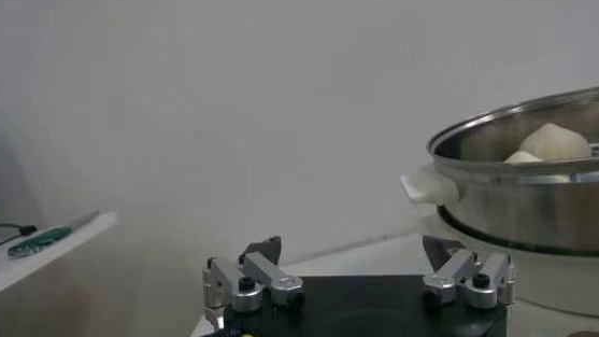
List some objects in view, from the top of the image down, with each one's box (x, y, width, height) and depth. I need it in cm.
1. white steamed bun: [520, 123, 71, 37], 40.8 cm
2. white steamed bun: [504, 151, 39, 13], 34.6 cm

